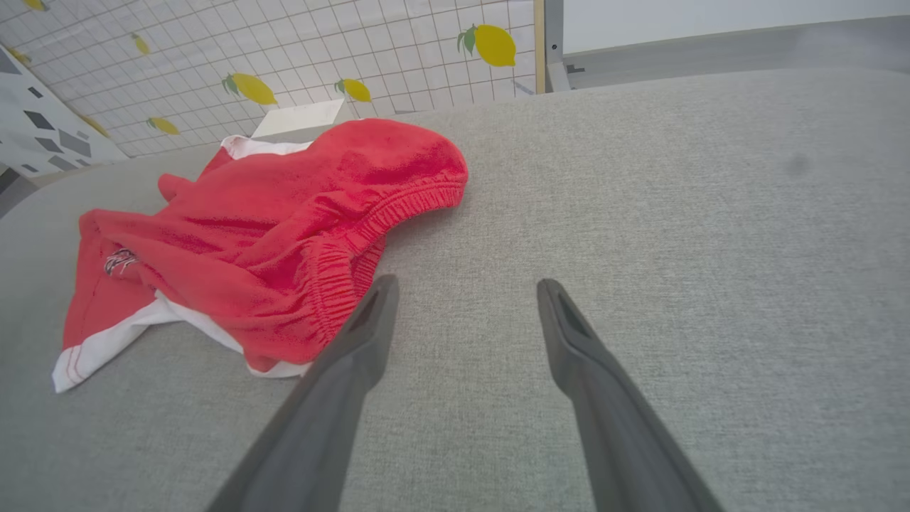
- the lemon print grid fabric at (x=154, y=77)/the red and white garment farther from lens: The lemon print grid fabric.
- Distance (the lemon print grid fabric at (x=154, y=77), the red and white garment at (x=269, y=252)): 99 cm.
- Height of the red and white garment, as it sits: 5 cm.
